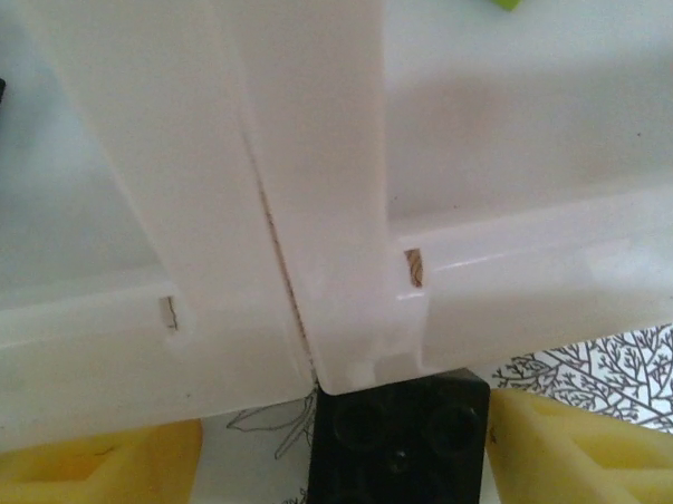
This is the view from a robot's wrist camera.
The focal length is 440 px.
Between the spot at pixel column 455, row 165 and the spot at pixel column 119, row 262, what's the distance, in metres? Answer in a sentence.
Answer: I'd say 0.078 m.
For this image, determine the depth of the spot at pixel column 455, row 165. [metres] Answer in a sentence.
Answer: It's 0.098 m away.
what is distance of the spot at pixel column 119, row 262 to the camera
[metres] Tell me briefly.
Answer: 0.095 m from the camera.
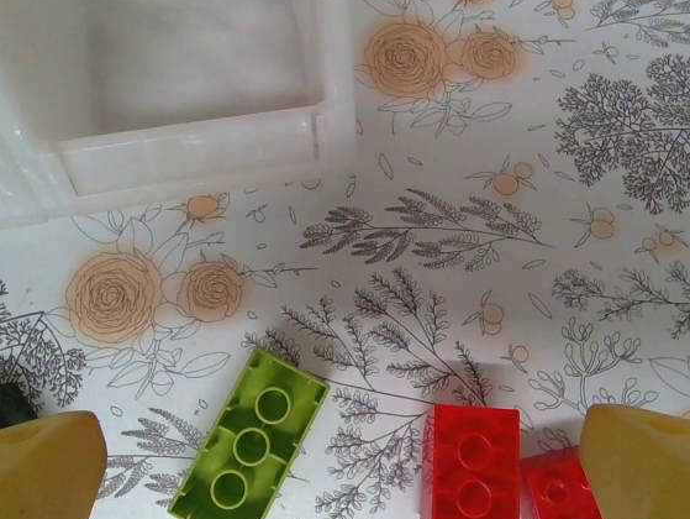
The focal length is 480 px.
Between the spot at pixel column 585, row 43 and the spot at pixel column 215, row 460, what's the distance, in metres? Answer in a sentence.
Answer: I'd say 0.255 m.
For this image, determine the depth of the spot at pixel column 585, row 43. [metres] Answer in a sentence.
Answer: It's 0.240 m away.
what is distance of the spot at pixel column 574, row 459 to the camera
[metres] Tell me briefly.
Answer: 0.184 m from the camera.
